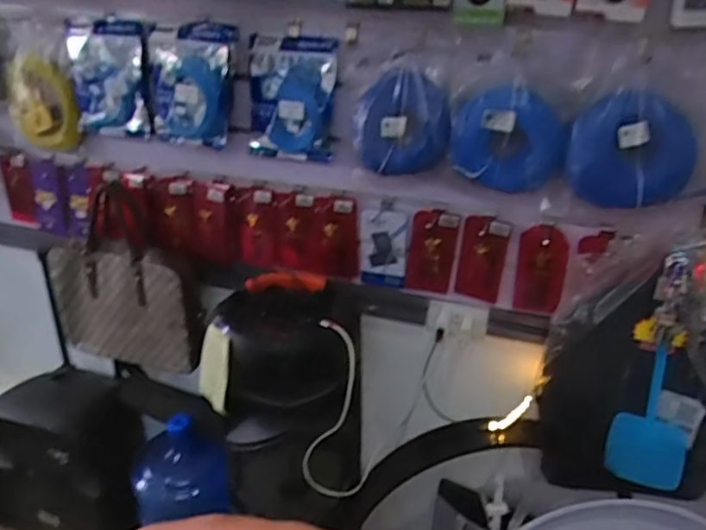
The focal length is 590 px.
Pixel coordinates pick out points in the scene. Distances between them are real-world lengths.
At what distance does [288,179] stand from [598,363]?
0.657m

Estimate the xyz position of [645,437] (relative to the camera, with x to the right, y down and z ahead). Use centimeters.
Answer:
(52.7, 31.0, 107.2)

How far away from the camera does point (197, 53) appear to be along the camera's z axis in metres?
1.006

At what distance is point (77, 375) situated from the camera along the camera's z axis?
154.7cm

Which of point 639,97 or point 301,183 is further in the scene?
point 301,183

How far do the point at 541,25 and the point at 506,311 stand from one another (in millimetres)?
511

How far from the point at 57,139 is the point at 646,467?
4.237 ft

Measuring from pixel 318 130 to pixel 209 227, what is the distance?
309 mm

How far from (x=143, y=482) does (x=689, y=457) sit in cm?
112.6

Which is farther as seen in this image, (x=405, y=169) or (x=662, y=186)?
(x=405, y=169)

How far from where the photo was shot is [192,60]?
3.342ft

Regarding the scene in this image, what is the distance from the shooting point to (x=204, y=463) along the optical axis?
1.350 metres

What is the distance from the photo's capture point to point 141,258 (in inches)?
47.46

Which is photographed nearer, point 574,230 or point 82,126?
point 574,230

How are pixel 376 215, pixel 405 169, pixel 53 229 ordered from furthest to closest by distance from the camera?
pixel 53 229 > pixel 376 215 > pixel 405 169

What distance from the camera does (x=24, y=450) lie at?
137.5 cm

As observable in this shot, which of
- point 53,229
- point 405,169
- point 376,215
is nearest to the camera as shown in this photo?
point 405,169

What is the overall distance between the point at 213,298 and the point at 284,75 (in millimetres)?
551

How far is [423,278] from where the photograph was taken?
115.1 centimetres

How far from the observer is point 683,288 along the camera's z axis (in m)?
0.935

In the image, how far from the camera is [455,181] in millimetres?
1005

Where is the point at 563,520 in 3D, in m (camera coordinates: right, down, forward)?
(0.388, 0.473, 1.098)

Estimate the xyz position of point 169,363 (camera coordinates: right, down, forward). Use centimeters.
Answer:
(-39.6, 21.4, 128.5)
